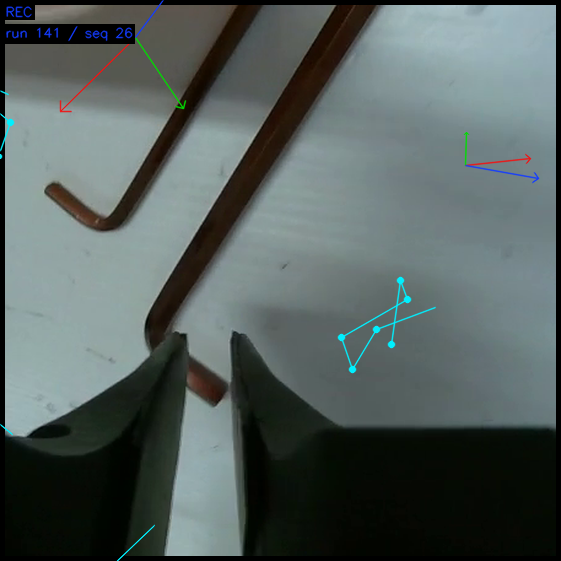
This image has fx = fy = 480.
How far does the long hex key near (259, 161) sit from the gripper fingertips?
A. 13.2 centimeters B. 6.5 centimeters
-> B.
